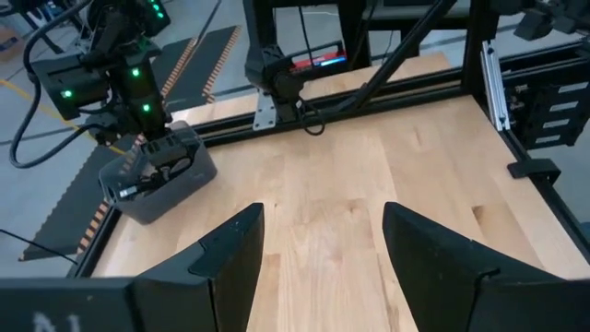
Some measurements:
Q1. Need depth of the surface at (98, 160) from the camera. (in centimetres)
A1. The depth is 235.7 cm.

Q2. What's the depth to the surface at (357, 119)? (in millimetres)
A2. That's 608 mm.

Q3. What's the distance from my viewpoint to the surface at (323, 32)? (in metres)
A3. The depth is 2.623 m.

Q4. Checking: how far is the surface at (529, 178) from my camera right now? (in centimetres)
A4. I'd say 42.5 cm.

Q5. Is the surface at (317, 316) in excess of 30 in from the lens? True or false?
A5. False

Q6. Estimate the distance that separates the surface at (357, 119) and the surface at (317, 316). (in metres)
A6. ~0.381 m

